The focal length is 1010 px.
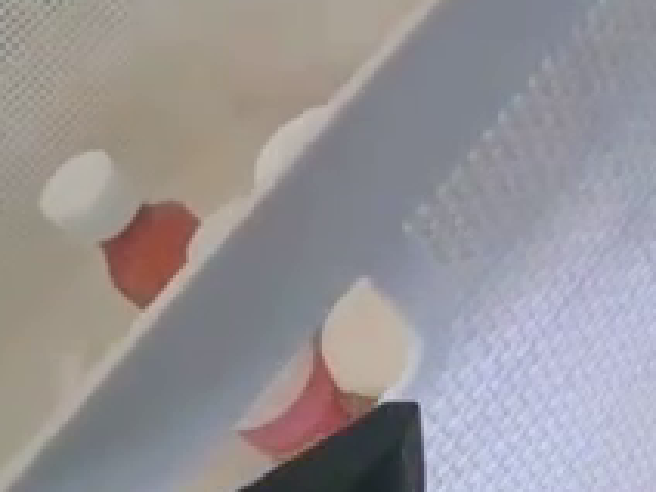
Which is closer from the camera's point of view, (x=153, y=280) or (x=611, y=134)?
(x=611, y=134)

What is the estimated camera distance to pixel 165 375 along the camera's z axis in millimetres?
142

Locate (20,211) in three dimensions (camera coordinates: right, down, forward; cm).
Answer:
(-13.5, -1.4, 50.4)

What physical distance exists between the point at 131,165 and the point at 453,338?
364 millimetres

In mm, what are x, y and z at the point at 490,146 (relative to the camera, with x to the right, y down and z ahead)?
(27, -16, 165)

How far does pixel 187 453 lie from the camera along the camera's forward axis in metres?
0.149

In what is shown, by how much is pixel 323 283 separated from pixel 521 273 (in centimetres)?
4.8

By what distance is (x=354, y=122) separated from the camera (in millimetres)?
145

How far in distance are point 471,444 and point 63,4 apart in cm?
35.0

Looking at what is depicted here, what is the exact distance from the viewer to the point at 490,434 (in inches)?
7.86

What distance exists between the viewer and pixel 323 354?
332mm

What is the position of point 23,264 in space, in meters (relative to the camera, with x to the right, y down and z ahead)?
(-0.136, 0.010, 0.512)

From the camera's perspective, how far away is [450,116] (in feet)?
0.514

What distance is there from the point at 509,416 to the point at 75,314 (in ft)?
1.143

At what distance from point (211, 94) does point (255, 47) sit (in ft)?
0.178

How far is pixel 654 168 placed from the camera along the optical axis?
20.0 cm

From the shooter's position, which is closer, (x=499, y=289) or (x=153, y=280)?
(x=499, y=289)

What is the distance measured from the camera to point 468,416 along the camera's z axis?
192mm

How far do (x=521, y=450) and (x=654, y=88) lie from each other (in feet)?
0.265

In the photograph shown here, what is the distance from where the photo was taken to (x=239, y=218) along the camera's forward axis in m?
0.140
